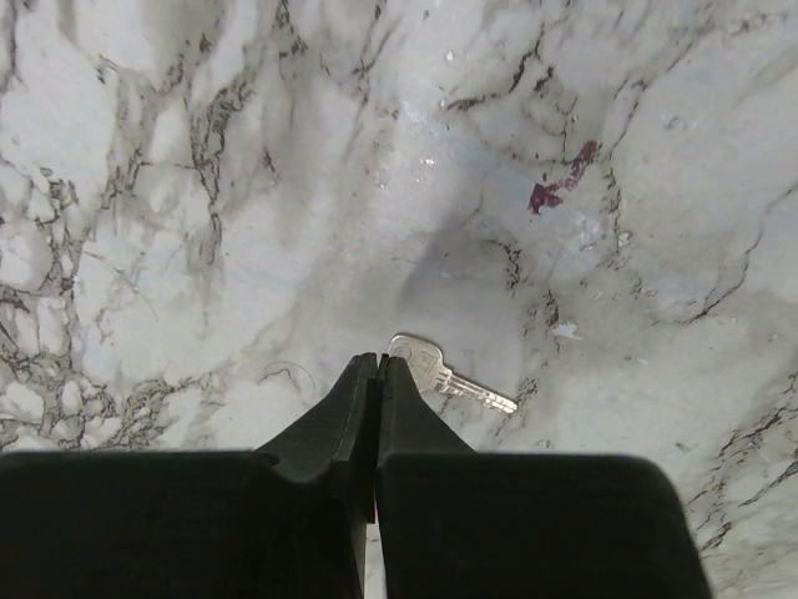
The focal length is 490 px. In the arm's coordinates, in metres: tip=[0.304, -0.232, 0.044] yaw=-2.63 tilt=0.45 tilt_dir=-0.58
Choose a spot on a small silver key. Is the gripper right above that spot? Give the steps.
Small silver key: pixel (422, 355)
Spot straight below the gripper: (401, 322)
Error right in the picture ≈ 0.008 m
Error up in the picture ≈ -0.012 m
Picture right, in the arm's axes = (cos(yaw), sin(yaw)) = (cos(-2.63), sin(-2.63)) = (-0.872, -0.490)
Picture up, in the arm's axes = (-sin(yaw), cos(yaw)) = (0.490, -0.872)
Move = error right × picture right + error up × picture up = 0.008 × (-0.872, -0.490) + (-0.012) × (0.490, -0.872) = (-0.013, 0.007) m
New position = tip + move = (0.304, -0.232) + (-0.013, 0.007) = (0.291, -0.225) m
Length of the move = √((-0.013)² + 0.007²) = 0.015 m
Lined up (within 0.02 m)? 0.015 < 0.02, so yes
